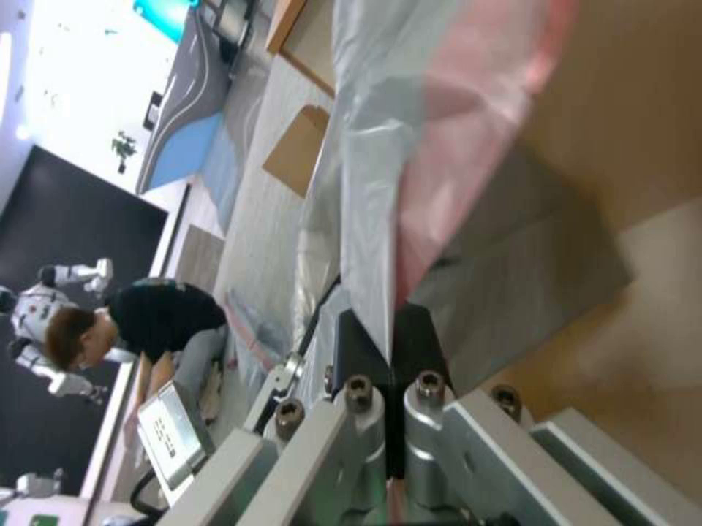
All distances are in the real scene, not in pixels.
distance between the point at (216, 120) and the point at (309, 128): 453 cm
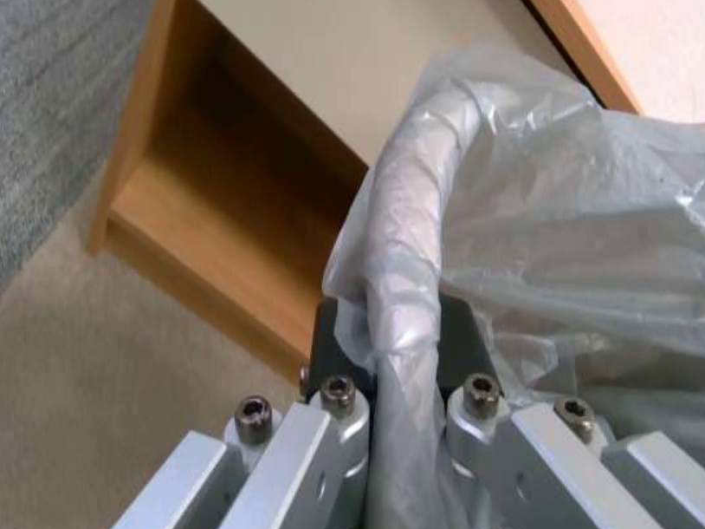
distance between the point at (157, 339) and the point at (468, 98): 45 cm
